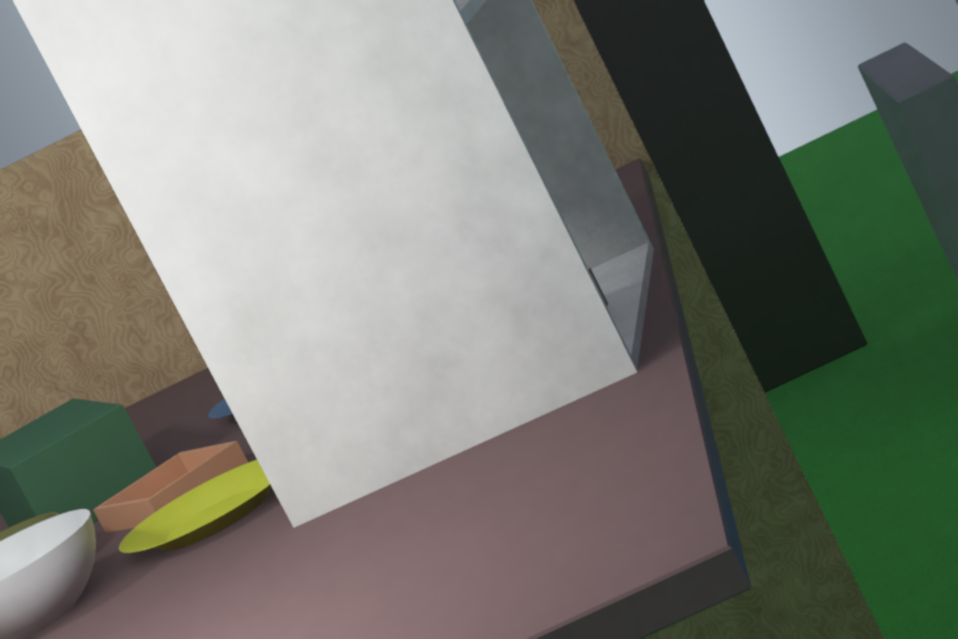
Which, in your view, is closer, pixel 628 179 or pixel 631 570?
pixel 631 570

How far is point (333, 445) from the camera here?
1943 mm

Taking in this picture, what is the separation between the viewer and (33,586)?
6.579 ft

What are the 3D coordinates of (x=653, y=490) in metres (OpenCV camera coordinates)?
(0.114, 0.112, 1.578)

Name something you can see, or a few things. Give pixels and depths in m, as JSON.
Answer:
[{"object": "box", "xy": [70, 460], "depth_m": 2.383}]

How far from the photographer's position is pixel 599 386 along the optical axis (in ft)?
6.263

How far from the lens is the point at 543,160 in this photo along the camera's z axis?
231.3cm

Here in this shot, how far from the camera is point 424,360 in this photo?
1.918 m

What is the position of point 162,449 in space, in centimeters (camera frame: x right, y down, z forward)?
(-34.2, 14.0, 259.5)

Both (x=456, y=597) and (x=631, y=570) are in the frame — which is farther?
(x=456, y=597)

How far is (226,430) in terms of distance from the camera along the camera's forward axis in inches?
99.20

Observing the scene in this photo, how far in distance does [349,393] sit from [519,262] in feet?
0.577

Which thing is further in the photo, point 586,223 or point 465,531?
point 586,223

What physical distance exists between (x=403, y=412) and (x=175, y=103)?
1.001 ft

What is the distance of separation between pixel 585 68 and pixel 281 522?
105.0 cm

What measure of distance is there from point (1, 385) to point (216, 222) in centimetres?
117.0

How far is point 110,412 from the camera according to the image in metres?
2.398

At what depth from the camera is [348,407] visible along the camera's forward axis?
1.934 metres
